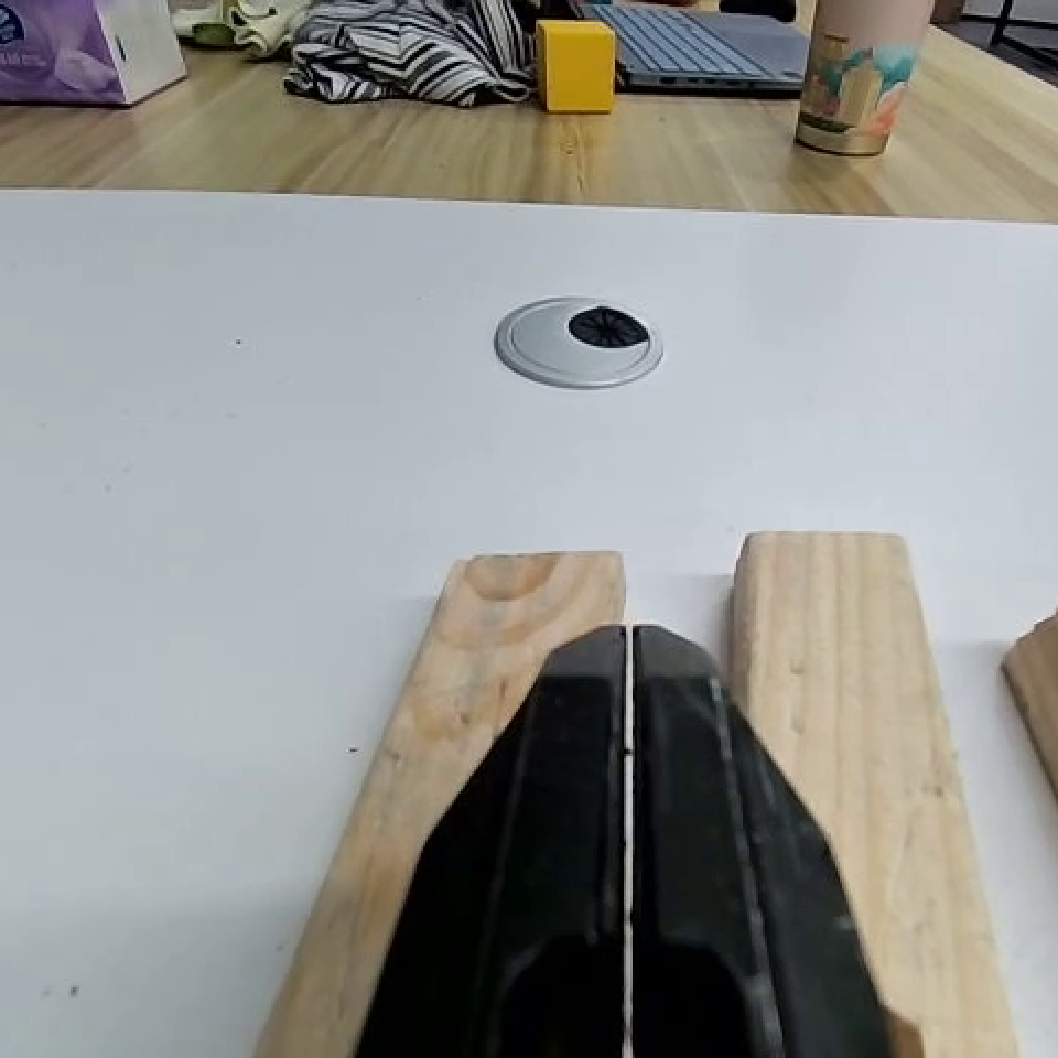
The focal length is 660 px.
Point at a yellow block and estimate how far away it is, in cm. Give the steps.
Pixel: (574, 62)
Edge pixels: (536, 67), (613, 67)
Span in the image = 613 - 536 = 77 px
Physical span ≈ 5.4 cm
Distance from the camera = focal length × physical span / span in the image = 660 × 5.4 / 77 = 46.3 cm
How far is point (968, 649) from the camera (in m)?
0.165
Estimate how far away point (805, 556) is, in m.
0.154
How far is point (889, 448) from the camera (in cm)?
21.9
